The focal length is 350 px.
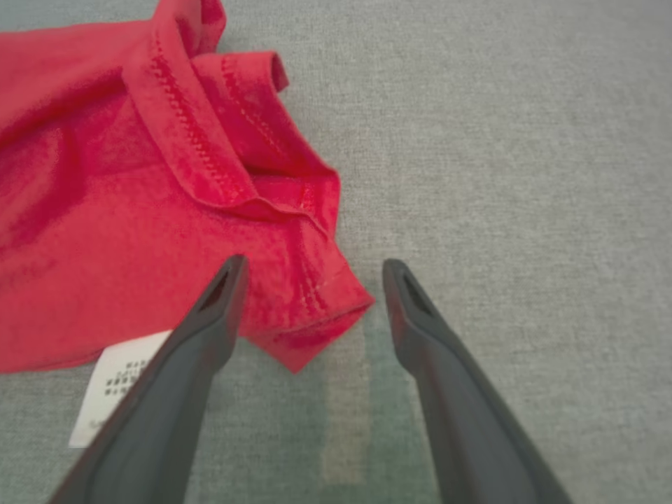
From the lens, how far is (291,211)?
0.361ft

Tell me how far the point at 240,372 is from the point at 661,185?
0.635 ft

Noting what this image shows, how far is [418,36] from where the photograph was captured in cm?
17.4

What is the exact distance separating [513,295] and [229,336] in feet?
0.335

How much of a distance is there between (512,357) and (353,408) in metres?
0.058

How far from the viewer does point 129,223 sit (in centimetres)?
11.3

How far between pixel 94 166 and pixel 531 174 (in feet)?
0.558

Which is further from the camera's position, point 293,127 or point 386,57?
point 386,57

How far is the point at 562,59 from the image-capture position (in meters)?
0.174

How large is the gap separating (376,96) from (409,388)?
12.3 centimetres

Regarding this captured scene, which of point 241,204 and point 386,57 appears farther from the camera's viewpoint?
point 386,57

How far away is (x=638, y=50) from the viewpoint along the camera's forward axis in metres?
0.184

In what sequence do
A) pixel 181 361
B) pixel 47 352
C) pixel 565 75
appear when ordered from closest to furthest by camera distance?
pixel 181 361
pixel 47 352
pixel 565 75

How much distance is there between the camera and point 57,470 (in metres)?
0.098

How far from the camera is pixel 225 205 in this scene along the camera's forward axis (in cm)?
11.2

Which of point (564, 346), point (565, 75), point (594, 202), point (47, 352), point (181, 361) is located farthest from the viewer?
point (565, 75)

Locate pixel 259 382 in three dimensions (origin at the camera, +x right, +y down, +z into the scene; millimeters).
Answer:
(-25, 43, 112)

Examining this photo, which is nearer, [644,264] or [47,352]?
[47,352]

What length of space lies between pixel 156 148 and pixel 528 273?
0.143 meters

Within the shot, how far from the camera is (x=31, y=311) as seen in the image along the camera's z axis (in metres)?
0.097

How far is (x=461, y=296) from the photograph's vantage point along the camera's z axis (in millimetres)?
127

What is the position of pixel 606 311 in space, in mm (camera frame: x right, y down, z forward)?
(101, 22, 131)

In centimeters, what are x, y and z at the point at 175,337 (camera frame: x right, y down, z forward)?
(-3.5, 1.9, 7.4)
